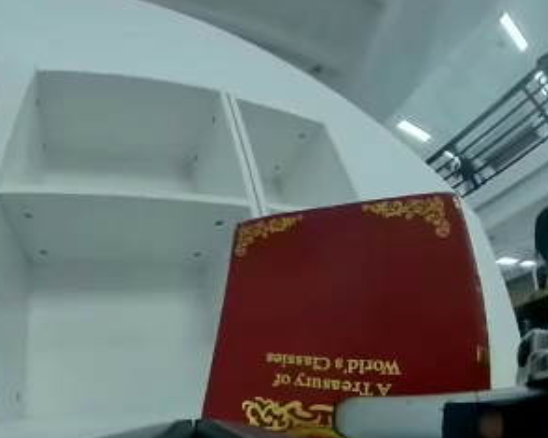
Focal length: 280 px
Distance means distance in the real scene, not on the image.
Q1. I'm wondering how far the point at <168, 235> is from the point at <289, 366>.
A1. 37.8cm

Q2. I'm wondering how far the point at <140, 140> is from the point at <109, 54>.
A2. 59.1cm

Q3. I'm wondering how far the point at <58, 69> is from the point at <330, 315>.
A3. 63.1cm

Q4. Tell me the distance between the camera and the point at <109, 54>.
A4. 92.1cm

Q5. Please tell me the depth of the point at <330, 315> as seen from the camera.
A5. 17.5cm

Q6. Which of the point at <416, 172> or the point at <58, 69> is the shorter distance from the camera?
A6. The point at <58, 69>

